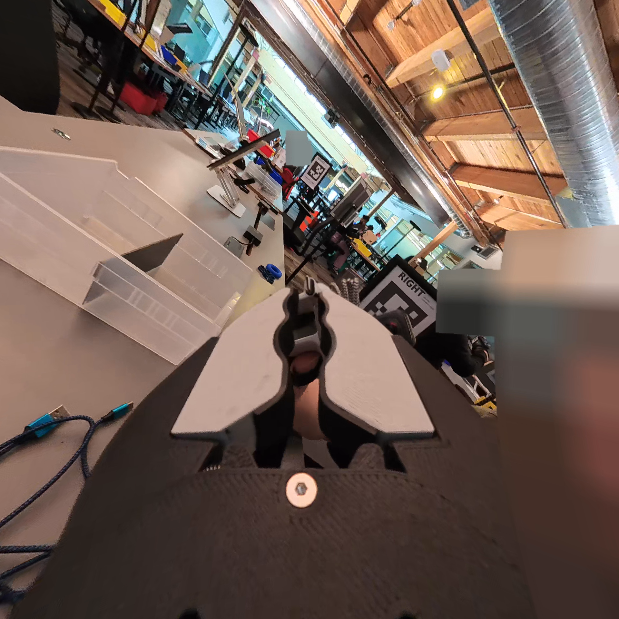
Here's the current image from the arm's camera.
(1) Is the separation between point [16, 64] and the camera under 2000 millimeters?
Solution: Yes
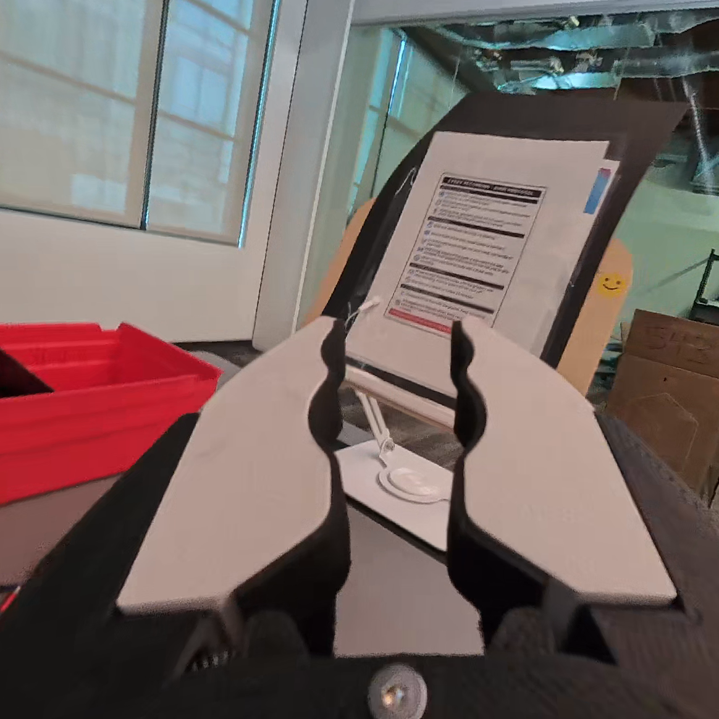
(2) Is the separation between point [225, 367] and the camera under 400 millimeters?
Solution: No
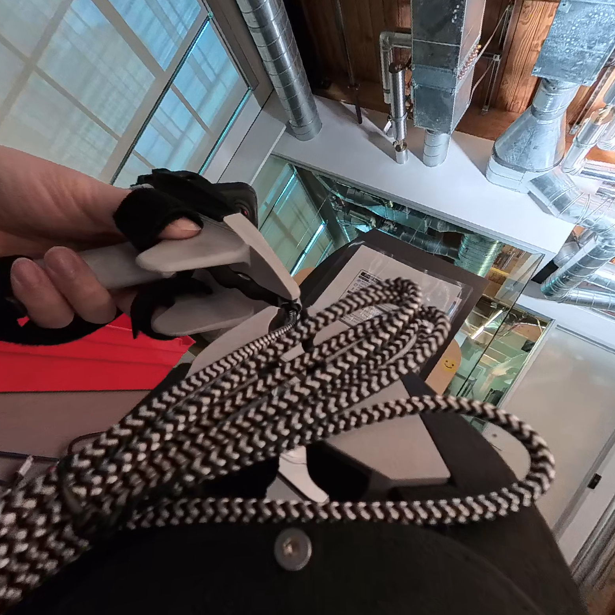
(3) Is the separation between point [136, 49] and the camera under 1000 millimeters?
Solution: No
